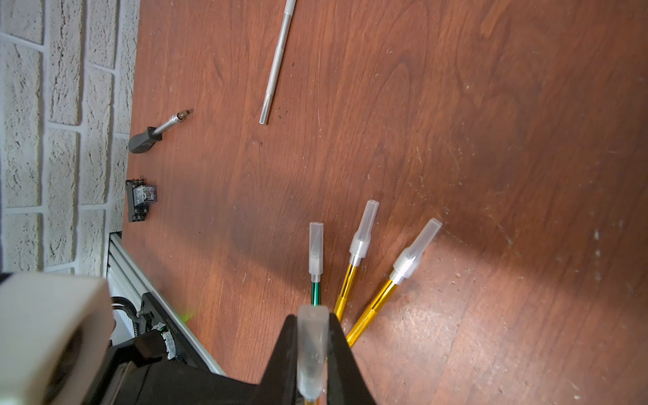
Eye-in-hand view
distance camera point column 467, row 47

About 136 mm from the camera.

Checking: how far is point column 158, row 43 from my camera right now?

367 mm from the camera.

From this vantage point, how far off is point column 130, row 182?

397 mm.

the depth at point column 368, row 86?

That's 170 mm.

Is point column 433, row 212 more than 80 mm from where the picture was taken?

Yep.

If you stretched a string from point column 158, row 43 straight to point column 467, row 47, how long would it be?

Straight line: 439 mm.

